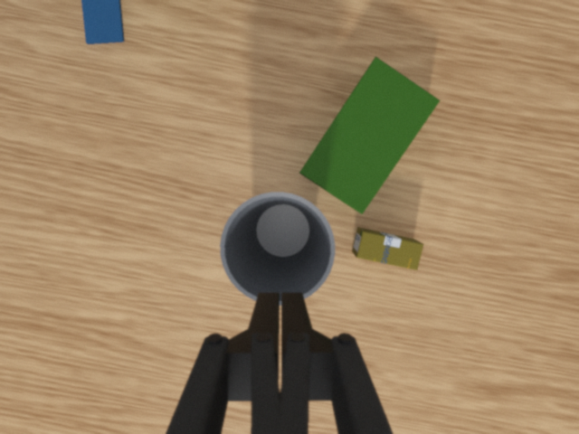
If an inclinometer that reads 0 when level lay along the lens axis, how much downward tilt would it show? ~84 degrees
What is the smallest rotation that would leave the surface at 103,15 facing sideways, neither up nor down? ~90 degrees
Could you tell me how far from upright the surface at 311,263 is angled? ~7 degrees
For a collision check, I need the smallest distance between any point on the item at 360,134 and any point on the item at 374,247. ~14 mm
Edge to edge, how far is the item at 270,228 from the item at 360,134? ~20 mm
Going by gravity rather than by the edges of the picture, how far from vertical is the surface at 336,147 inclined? ~90 degrees
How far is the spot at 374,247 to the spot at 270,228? ~92 mm
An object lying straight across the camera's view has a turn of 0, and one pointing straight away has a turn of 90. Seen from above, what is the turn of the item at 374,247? ~12 degrees
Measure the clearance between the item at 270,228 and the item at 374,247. ~35 mm
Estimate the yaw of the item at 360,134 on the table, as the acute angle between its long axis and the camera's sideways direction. ~57 degrees
